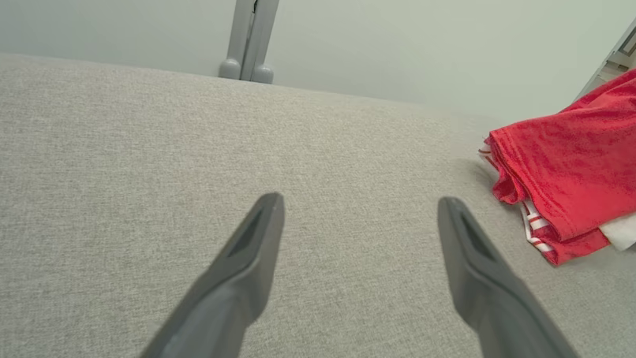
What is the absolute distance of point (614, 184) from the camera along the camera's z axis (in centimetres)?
35.1

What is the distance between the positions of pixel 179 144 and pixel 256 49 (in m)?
0.524

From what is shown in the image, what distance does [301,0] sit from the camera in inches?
29.14

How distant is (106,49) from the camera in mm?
693

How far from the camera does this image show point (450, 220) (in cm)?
9.3

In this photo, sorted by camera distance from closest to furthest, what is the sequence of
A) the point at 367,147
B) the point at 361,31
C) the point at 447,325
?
the point at 447,325, the point at 367,147, the point at 361,31

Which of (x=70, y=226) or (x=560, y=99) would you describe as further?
(x=560, y=99)

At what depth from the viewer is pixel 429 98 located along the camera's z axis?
0.977 metres

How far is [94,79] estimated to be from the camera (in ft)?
1.178

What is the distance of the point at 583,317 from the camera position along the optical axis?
30.9cm

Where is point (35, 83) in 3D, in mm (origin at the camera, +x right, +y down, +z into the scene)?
(-229, -77, 325)

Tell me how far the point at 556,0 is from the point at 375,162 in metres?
0.826

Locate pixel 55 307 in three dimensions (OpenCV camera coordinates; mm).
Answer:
(-127, 63, 192)

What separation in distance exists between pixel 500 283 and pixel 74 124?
0.314 metres

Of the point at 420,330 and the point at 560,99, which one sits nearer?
the point at 420,330

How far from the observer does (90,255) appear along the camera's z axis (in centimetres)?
21.7

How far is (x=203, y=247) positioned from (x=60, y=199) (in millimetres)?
88
